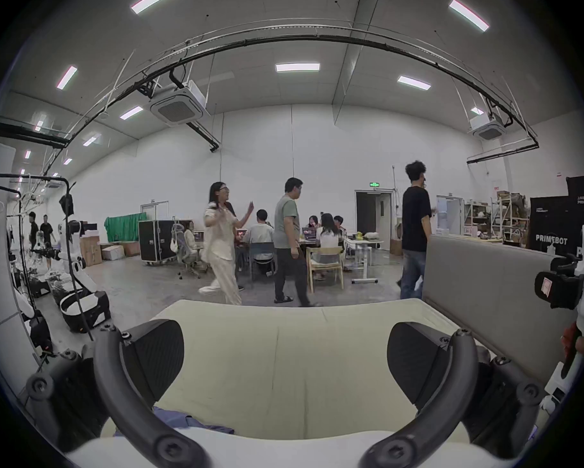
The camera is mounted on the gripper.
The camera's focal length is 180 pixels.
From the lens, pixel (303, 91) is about 194.3 in away.
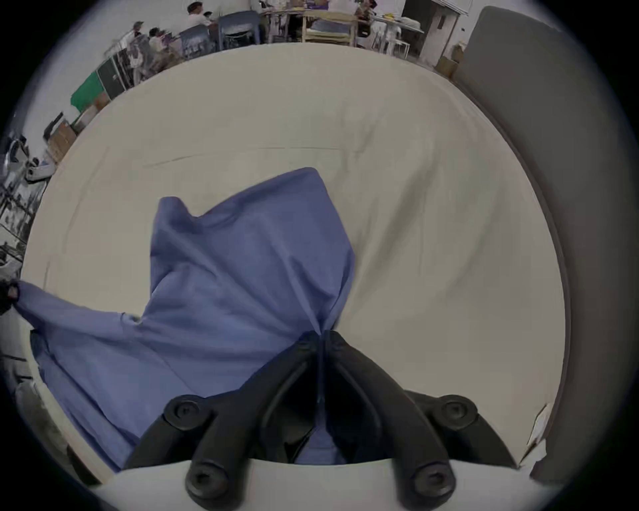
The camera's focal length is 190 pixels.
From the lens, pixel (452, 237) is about 5.9 in away.
